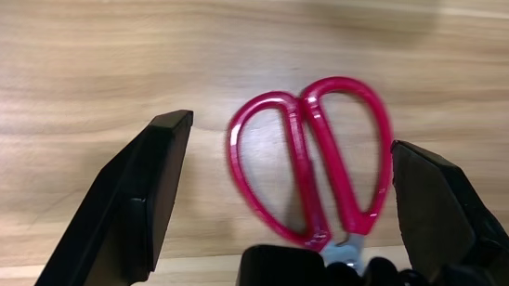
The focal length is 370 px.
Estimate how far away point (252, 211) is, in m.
0.185
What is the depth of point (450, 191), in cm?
8.9
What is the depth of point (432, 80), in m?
0.205
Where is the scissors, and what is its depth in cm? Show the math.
Pixel: (303, 109)
Endpoints: (287, 239), (328, 77)
Apparent size = √((328 - 287)² + (239 - 77)²) = 167 px
Actual size ≈ 8.4 cm
Depth = focal length · actual size / apparent size = 370 · 8.4 / 167 = 18.6 cm
